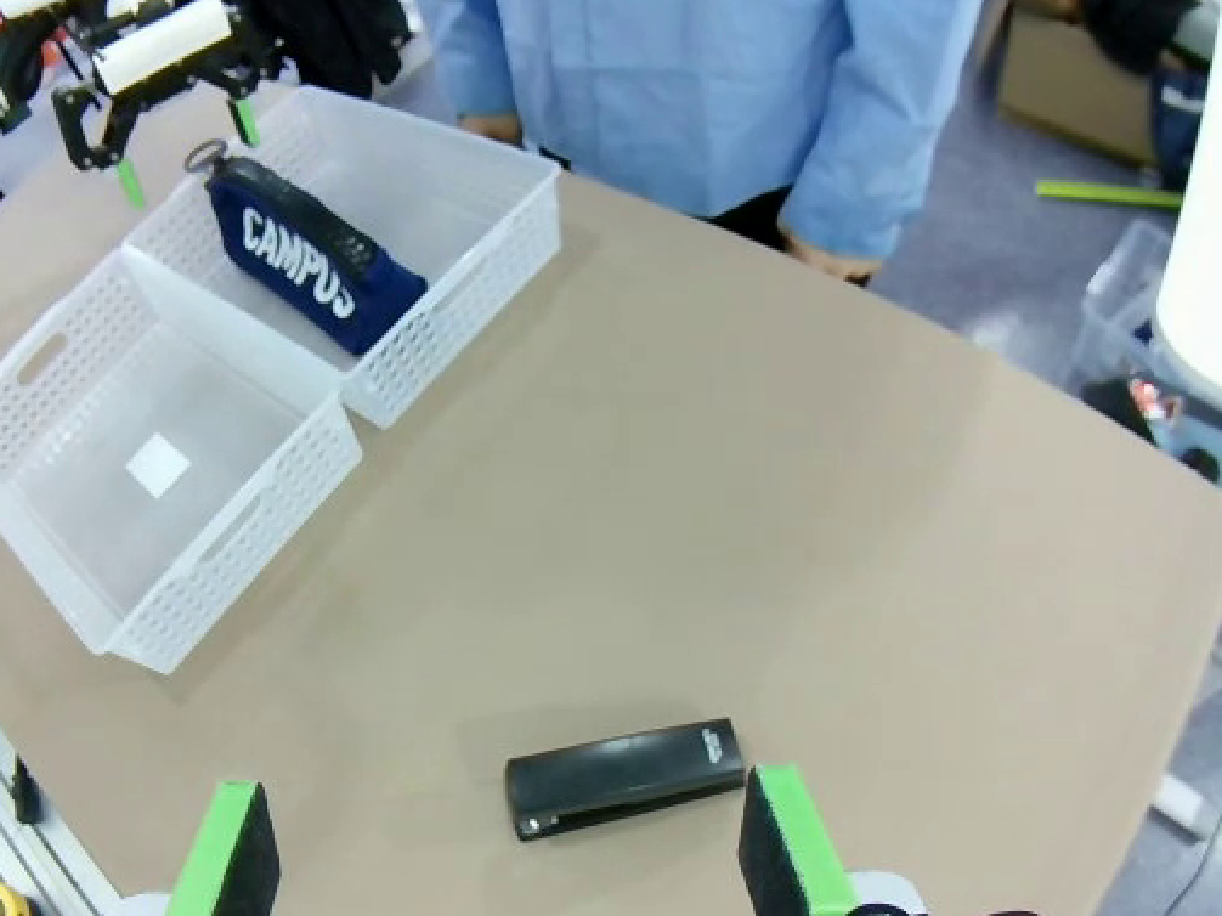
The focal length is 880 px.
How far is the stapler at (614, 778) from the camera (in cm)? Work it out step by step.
Real size ≈ 11.3 cm
Endpoints: (506, 803), (738, 751)
Size in pixels = √((738 − 506)² + (803 − 751)²) = 238 px
Distance = focal length × real size / size in pixels = 880 × 11.3 / 238 = 41.8 cm
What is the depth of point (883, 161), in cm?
54.9
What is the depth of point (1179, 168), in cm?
145.9
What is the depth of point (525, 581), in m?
0.506
